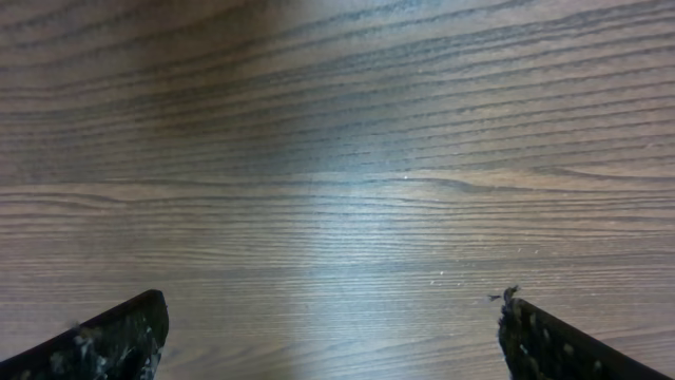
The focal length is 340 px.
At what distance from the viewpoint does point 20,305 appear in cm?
23.8

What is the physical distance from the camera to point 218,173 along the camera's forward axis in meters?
0.185

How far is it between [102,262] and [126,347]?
0.174 m

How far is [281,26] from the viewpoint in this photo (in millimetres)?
146

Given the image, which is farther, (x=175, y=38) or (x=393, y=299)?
(x=393, y=299)

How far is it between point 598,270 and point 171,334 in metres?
0.326

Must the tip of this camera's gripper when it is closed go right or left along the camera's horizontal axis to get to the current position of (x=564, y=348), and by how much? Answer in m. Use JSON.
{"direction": "right", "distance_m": 0.048}

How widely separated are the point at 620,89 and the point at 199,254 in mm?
252

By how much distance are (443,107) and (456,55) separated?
0.025 meters

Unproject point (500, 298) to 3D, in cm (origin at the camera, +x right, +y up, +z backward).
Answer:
(12.4, -8.2, -26.1)

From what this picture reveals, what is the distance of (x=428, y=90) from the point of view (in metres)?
0.164

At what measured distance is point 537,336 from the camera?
7.9cm

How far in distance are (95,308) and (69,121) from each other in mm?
149

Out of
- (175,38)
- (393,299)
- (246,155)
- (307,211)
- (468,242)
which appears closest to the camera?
(175,38)

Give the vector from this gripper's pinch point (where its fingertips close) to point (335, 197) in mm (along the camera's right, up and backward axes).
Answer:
(-1, 30, -103)

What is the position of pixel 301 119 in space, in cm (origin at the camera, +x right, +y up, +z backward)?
(-1.9, 3.5, -17.0)

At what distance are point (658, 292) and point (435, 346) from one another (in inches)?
7.08

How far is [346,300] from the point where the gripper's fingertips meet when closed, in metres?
0.165

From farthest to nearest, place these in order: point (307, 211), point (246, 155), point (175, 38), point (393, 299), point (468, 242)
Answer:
point (393, 299) > point (468, 242) > point (307, 211) > point (246, 155) > point (175, 38)

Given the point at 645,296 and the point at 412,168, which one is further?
the point at 645,296

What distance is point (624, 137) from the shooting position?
18.5 cm

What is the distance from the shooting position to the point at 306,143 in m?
0.178

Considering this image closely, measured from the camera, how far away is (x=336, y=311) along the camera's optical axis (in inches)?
10.22

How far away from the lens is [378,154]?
18.3 centimetres

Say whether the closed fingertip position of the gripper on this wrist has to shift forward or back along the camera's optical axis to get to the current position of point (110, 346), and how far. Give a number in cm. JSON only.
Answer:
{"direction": "back", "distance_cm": 2.3}

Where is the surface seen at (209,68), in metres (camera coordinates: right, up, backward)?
(-0.058, 0.055, -0.153)

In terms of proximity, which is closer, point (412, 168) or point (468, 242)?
point (412, 168)
